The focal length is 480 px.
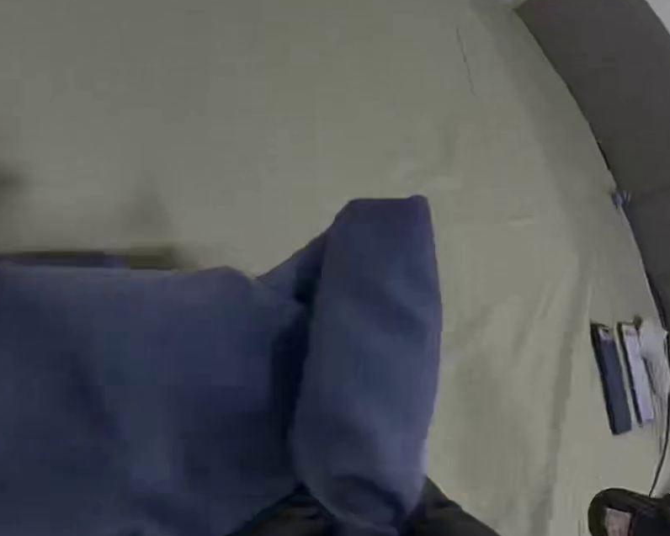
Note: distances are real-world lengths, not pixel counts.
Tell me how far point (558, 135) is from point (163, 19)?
683mm

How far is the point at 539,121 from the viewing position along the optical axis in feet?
2.301

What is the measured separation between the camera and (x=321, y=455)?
97mm

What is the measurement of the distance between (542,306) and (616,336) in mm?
241

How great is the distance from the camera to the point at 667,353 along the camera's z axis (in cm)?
69.4

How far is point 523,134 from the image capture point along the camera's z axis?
0.624 m

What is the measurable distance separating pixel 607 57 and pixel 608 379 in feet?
2.430

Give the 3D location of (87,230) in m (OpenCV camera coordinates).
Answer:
(-0.107, -0.016, 0.188)

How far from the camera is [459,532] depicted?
7.8cm

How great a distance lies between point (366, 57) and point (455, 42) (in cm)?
25.9

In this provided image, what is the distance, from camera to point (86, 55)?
0.217 metres

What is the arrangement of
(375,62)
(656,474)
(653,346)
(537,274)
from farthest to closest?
1. (653,346)
2. (656,474)
3. (537,274)
4. (375,62)

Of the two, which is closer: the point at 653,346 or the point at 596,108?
the point at 653,346

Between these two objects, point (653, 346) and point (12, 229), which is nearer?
point (12, 229)

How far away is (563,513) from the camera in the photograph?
0.364m

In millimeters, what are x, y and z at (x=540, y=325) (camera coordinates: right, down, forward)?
(206, 57, 448)

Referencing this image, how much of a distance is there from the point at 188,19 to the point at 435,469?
0.332 meters

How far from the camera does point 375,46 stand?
43.6 centimetres

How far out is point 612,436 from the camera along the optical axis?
0.498 m

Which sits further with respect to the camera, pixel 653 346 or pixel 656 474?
pixel 653 346

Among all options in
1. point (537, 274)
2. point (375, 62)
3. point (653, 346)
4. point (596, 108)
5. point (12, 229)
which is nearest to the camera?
point (12, 229)

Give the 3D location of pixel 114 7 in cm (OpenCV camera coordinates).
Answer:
(-13.5, -15.6, 24.1)

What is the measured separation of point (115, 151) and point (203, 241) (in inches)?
2.44
